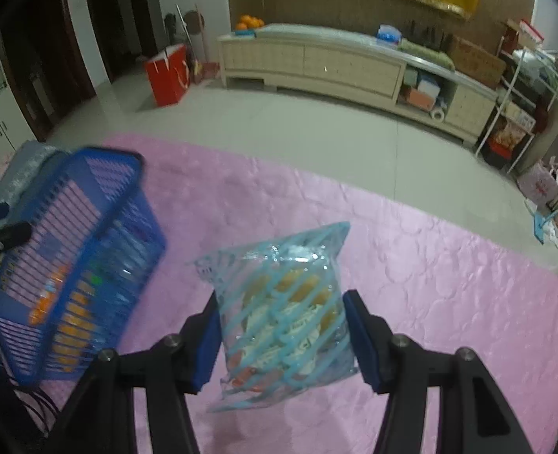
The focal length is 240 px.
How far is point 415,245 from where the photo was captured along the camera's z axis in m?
0.278

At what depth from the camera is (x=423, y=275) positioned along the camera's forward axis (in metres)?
0.255

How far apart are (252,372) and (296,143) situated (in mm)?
1075

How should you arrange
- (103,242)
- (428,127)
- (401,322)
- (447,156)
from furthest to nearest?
(428,127) → (447,156) → (401,322) → (103,242)

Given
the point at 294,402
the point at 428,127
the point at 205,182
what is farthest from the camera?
the point at 428,127

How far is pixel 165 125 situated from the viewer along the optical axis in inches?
48.14

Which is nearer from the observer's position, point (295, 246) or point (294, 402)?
point (295, 246)

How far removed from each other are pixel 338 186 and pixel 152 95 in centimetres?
190.2

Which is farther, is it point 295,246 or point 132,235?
point 132,235

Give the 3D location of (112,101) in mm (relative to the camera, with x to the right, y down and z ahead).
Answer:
(-1559, -1166, 1607)

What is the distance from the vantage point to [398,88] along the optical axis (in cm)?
104.1

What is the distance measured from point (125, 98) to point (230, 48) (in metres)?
1.123

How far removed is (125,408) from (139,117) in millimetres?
1759

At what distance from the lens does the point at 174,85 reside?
1265 mm

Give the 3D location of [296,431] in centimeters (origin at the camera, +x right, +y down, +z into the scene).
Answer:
(1.5, 19.8, 17.1)

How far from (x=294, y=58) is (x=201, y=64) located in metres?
0.898

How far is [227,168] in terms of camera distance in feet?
1.177

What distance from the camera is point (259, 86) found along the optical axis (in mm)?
1410

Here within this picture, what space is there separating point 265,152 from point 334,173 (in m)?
0.318

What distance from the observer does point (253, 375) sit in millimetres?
86

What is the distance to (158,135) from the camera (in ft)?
3.825

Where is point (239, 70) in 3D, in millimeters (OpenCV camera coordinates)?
(-265, -1013, 1310)

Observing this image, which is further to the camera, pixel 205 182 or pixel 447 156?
pixel 447 156
